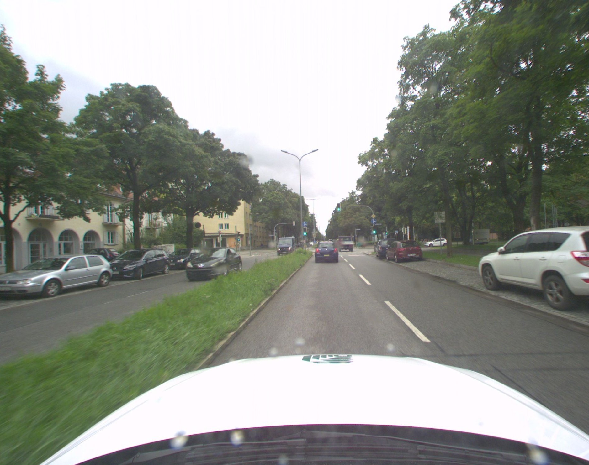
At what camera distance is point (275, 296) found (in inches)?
333

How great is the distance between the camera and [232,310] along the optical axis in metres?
5.68

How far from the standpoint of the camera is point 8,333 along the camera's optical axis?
6.38m

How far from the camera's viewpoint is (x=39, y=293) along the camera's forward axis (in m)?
11.3

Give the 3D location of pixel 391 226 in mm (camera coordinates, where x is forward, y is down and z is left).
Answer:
(70231, -1507, -23418)

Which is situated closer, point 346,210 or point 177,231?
point 177,231

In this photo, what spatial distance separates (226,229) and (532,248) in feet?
234

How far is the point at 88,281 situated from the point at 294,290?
9.32m

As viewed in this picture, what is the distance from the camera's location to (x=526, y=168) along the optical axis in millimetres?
20222

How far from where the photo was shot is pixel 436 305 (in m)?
6.70

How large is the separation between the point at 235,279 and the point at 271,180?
7153 cm

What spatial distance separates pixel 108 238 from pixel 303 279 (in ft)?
97.9

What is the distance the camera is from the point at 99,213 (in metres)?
15.1

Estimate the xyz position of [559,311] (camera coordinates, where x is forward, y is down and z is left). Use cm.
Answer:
(561, 157, -537)

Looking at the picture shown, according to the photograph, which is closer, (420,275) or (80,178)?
(420,275)

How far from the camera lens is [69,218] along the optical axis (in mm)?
29683

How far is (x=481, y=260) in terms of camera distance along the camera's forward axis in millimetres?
8816

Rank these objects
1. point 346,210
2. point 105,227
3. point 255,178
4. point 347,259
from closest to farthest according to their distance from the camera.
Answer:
point 347,259 < point 255,178 < point 105,227 < point 346,210

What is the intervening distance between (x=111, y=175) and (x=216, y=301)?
52.6 ft

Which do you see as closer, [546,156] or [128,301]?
[128,301]

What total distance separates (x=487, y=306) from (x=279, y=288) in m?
5.63

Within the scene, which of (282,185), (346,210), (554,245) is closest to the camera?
(554,245)

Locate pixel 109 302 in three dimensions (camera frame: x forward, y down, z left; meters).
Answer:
(9.62, 2.06, 5.45)
